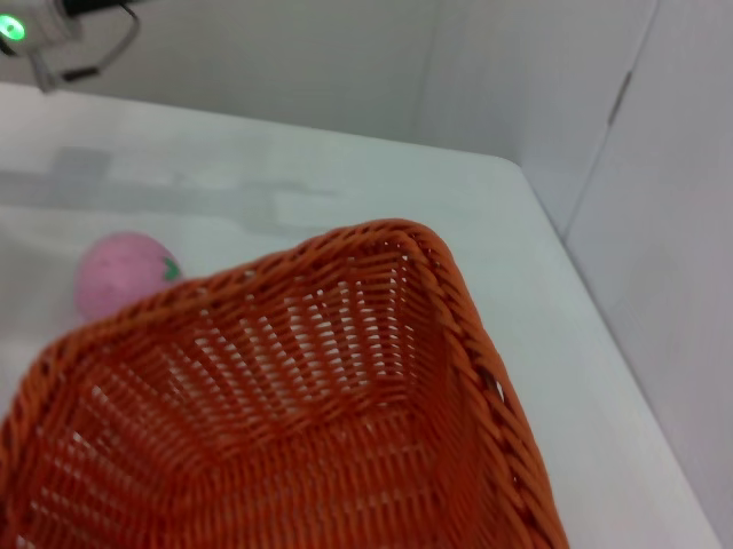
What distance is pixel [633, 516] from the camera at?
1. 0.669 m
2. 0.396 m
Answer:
2.
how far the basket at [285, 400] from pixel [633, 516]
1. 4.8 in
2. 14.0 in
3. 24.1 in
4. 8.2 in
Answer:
4.
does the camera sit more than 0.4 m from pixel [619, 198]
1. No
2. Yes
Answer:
2.
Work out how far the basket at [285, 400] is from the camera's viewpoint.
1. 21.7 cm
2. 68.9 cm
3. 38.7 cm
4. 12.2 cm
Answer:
3.
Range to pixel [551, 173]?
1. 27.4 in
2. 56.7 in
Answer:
1.
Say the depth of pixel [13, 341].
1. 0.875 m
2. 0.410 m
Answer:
2.
